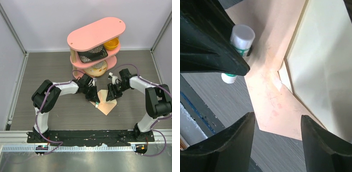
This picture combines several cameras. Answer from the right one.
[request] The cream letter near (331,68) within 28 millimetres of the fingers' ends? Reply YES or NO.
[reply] NO.
